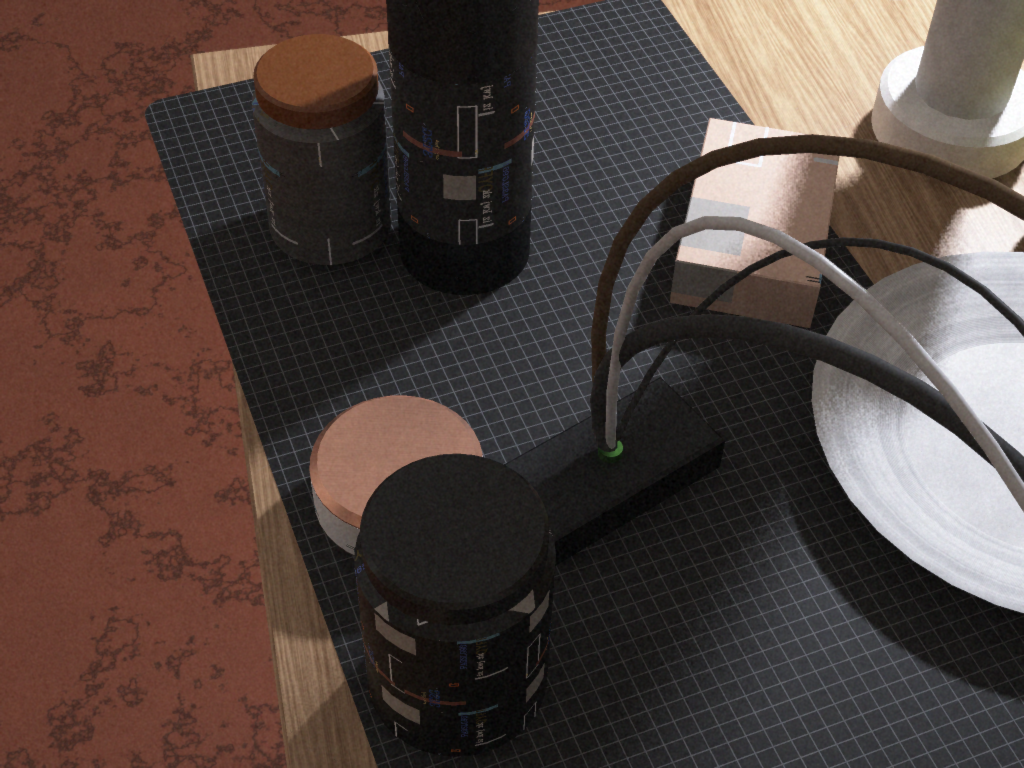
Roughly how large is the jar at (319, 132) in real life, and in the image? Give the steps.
Real span ≈ 12.8 cm
Opposite edges: (314, 34), (327, 264)
Span in the image = √((327 − 314)² + (264 − 34)²) = 230 px
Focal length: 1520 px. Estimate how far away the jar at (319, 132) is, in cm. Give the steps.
Depth = focal length × real span ÷ span in the image = 1520 × 12.8 ÷ 230 = 84.6 cm
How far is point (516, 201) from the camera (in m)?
0.824
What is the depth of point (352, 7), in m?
2.358
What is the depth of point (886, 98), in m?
0.930
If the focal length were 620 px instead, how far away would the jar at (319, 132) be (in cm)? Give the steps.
Depth = focal length × real span ÷ span in the image = 620 × 12.8 ÷ 230 = 34.5 cm
